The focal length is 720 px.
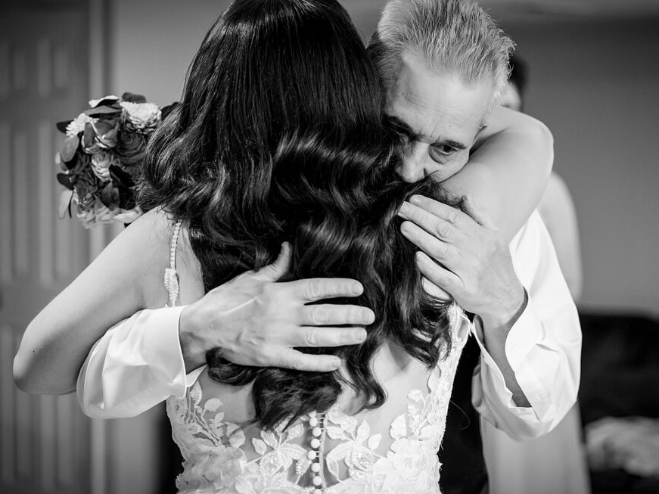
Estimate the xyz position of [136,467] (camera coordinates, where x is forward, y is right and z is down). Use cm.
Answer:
(360, -96, 109)

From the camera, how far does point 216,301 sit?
1.06 metres

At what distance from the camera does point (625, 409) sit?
13.1 ft

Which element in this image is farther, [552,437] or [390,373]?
[552,437]

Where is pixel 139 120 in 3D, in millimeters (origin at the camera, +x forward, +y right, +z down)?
(1379, -361, -241)

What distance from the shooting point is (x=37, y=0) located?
11.1ft

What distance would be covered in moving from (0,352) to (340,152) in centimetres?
321

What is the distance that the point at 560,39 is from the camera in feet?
16.0

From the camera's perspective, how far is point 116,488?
3496 millimetres

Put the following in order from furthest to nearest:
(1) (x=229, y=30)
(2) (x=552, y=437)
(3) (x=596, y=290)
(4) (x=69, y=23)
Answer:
1. (3) (x=596, y=290)
2. (4) (x=69, y=23)
3. (2) (x=552, y=437)
4. (1) (x=229, y=30)

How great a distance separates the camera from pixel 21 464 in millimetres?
3637

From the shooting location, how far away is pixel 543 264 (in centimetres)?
142

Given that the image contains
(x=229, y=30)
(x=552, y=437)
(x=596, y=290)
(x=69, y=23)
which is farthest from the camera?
(x=596, y=290)

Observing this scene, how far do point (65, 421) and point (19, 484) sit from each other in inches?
16.8

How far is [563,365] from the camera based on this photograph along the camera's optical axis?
132cm

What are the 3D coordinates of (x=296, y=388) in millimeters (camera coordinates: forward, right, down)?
(1069, -49, 209)

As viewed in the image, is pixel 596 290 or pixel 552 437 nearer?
pixel 552 437

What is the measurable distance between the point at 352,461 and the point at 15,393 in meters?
2.98

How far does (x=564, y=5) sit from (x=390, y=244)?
3.94 m

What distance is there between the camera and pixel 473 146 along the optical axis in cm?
138

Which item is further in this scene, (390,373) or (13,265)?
(13,265)

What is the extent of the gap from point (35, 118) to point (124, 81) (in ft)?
1.82

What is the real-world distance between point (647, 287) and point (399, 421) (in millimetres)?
4151
